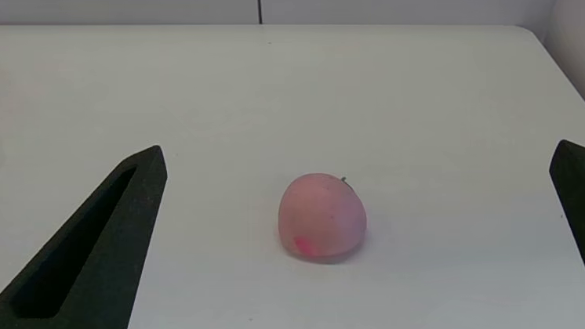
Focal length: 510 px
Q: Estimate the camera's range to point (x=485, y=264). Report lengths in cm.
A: About 34.5 centimetres
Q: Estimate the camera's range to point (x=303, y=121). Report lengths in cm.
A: About 50.3 centimetres
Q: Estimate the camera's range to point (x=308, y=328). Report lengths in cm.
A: About 31.0 centimetres
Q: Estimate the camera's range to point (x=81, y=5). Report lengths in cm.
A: About 69.7 centimetres
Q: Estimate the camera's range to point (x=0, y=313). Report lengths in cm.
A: About 7.5 centimetres
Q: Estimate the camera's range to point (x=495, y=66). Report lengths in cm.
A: About 58.4 centimetres
